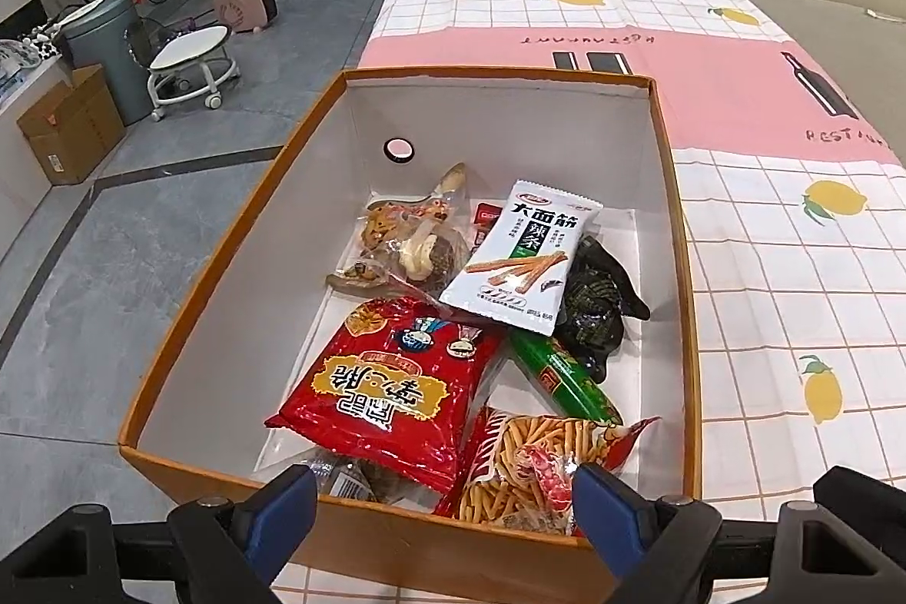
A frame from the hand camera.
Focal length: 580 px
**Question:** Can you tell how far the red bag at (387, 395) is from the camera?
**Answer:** About 26.1cm

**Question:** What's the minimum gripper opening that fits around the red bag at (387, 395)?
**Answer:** About 7.9cm

